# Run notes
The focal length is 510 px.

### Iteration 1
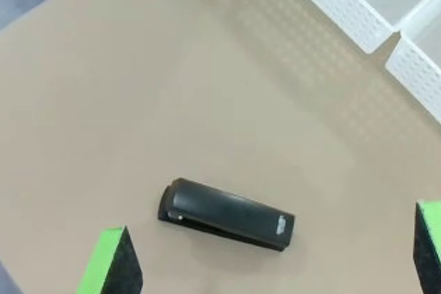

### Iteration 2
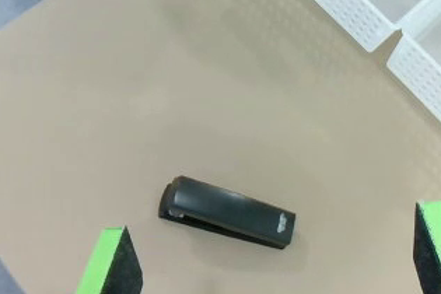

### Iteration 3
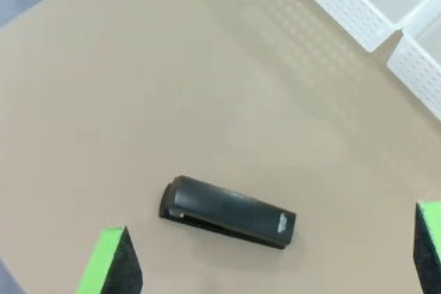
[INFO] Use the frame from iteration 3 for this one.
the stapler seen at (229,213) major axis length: 5 in
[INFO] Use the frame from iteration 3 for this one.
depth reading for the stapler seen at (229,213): 16 in
